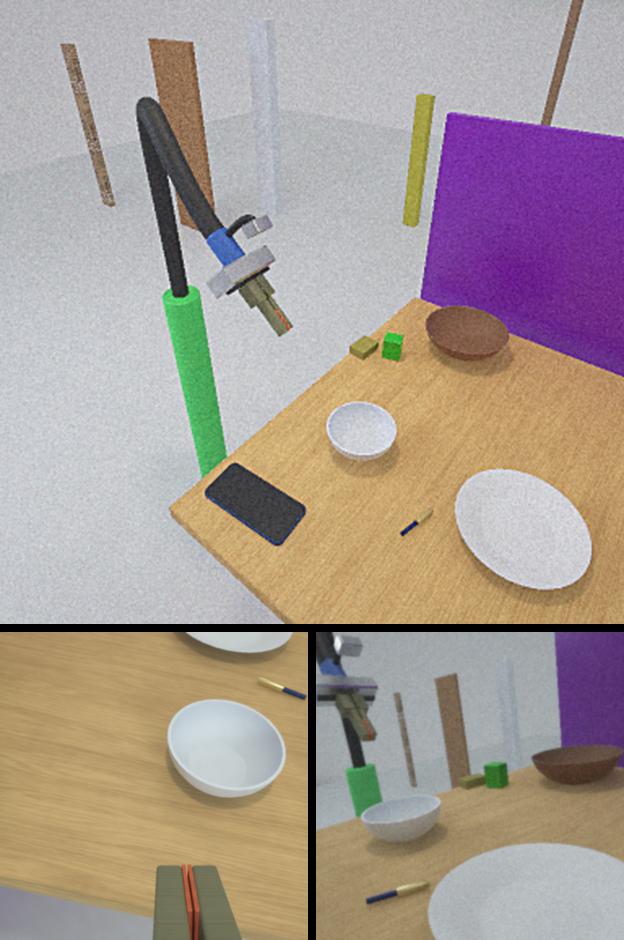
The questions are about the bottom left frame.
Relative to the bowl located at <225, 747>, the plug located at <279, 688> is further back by 60mm.
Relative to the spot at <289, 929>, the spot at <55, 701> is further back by 120mm.
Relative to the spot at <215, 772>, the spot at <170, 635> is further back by 134mm.
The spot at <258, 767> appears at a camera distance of 367mm.
